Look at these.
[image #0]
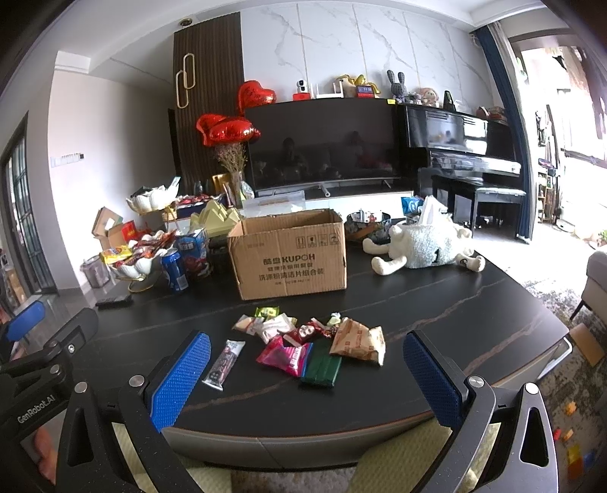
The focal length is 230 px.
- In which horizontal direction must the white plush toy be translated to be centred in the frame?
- Left.
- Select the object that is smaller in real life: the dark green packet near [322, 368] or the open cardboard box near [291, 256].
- The dark green packet.
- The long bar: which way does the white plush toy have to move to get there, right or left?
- Left.
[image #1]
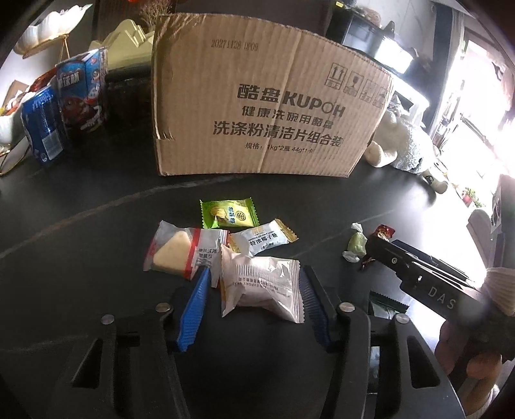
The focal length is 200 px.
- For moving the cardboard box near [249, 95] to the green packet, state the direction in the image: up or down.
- Down.
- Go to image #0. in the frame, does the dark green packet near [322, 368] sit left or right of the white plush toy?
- Left.
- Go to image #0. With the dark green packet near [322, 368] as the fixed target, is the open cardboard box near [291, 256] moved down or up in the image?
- Down.
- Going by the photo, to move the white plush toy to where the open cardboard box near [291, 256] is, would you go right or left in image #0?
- Left.
